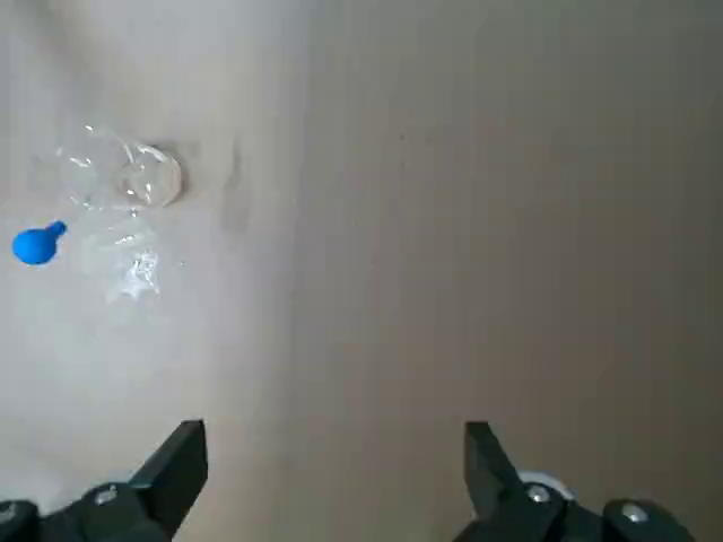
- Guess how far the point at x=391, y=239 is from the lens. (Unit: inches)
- around 23.3 inches
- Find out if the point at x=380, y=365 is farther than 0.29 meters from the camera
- yes
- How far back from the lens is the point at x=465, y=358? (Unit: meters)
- around 0.603 meters
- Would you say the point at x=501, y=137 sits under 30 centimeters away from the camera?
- no
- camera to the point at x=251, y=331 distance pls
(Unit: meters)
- around 0.618 meters
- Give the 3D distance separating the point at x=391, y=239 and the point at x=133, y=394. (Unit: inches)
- around 17.3 inches
